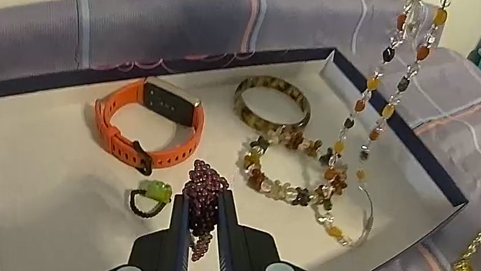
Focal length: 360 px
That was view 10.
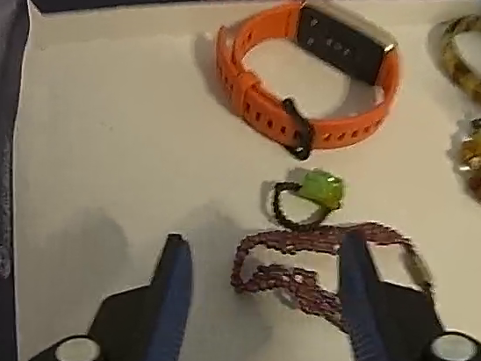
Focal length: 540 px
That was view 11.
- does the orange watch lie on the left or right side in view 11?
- right
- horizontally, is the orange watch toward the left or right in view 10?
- left
